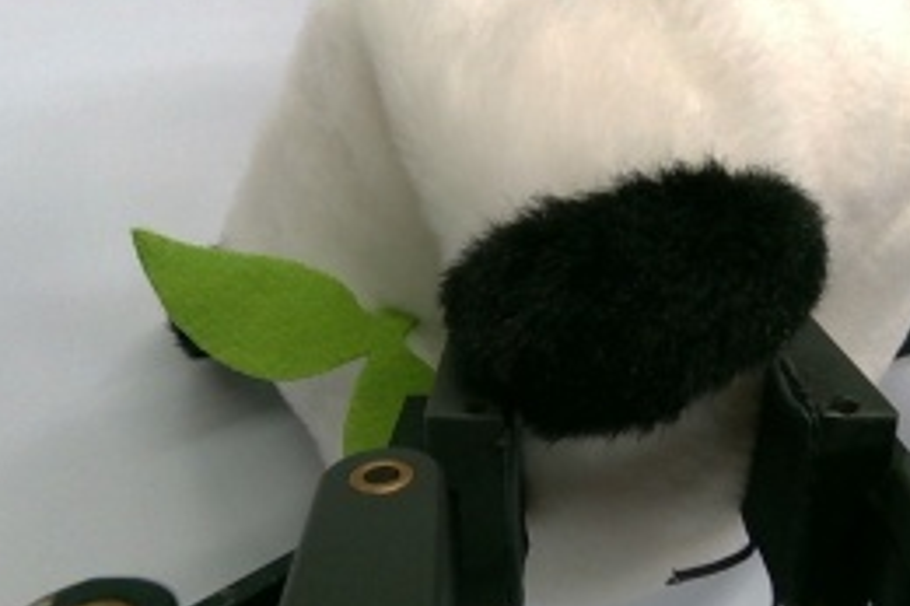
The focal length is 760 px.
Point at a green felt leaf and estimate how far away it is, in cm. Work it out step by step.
Position in the image: (264, 310)
Edges: (157, 295), (387, 341)
Span in the image = √((387 − 157)² + (341 − 295)²) = 235 px
Actual span ≈ 3.3 cm
Distance from the camera = focal length × actual span ÷ span in the image = 760 × 3.3 ÷ 235 = 10.7 cm
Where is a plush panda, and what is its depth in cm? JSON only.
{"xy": [677, 120], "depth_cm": 9.9}
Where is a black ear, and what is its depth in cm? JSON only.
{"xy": [638, 288], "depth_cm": 8.6}
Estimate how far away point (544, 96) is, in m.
0.10
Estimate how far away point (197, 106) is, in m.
0.20
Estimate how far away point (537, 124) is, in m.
0.10
